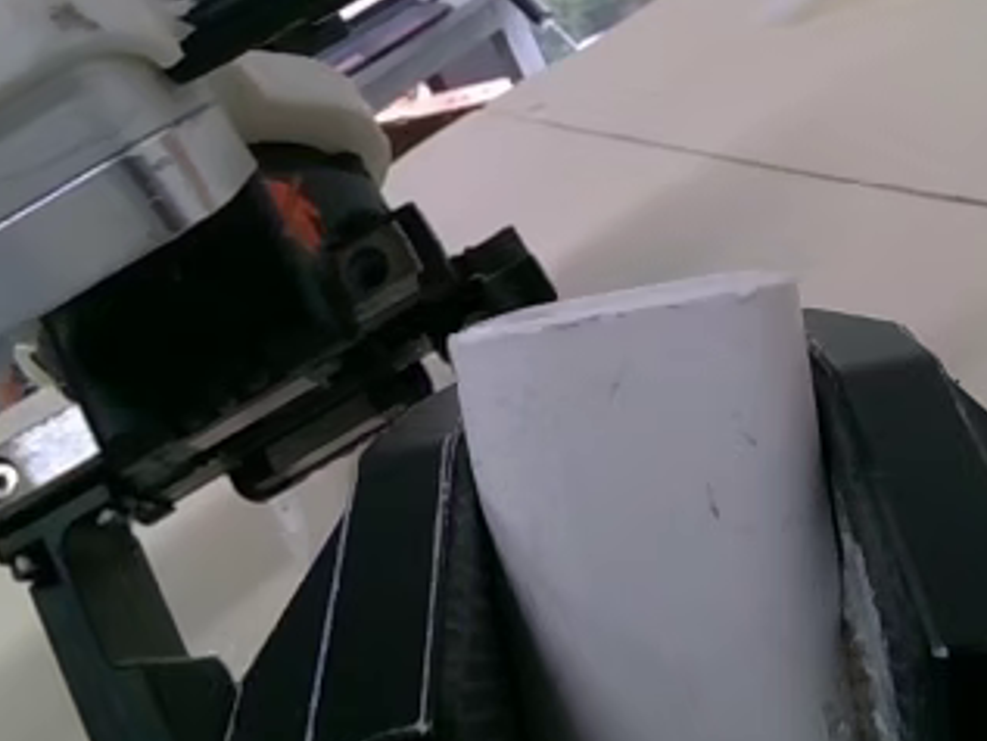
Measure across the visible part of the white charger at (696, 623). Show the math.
Actual span ≈ 1.9 cm
Edge pixels: (536, 647), (838, 603)
Apparent span = √((838 − 536)² + (647 − 603)²) = 305 px
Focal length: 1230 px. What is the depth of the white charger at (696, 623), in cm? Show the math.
Depth = focal length × actual span / apparent span = 1230 × 1.9 / 305 = 7.7 cm
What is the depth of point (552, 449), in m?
0.075
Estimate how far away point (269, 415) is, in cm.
17.0
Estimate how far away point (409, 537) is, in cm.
7.4
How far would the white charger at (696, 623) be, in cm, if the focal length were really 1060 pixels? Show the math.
Depth = focal length × actual span / apparent span = 1060 × 1.9 / 305 = 6.6 cm
